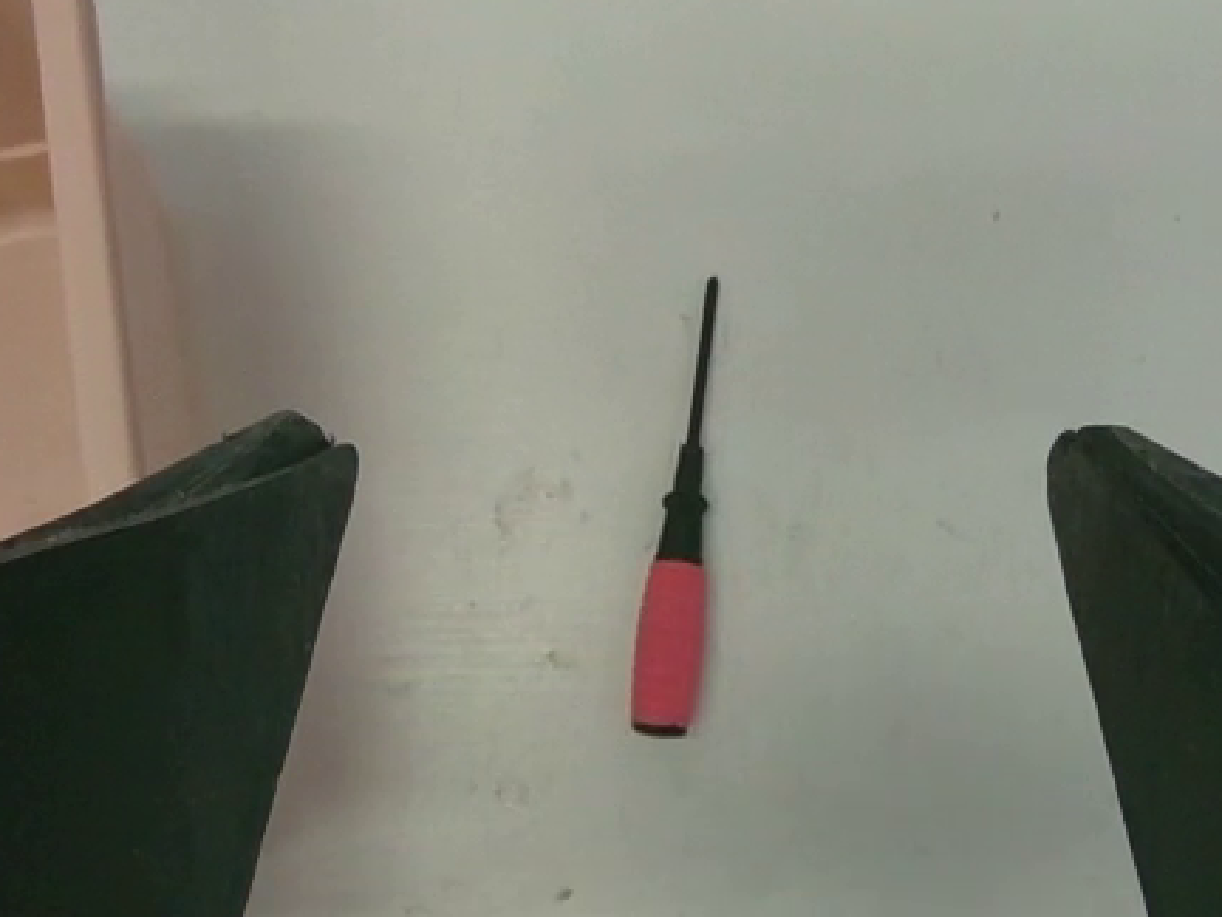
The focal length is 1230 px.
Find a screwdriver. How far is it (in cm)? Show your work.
Position in the image: (663, 683)
Endpoints: (659, 735), (716, 277)
Size in the image = sqrt((716 - 659)**2 + (735 - 277)**2) = 462 px
Physical size ~ 16.2 cm
Distance from the camera = focal length * physical size / size in the image = 1230 * 16.2 / 462 = 43.1 cm
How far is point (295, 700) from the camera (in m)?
0.133
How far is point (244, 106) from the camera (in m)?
0.468
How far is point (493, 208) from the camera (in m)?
0.463
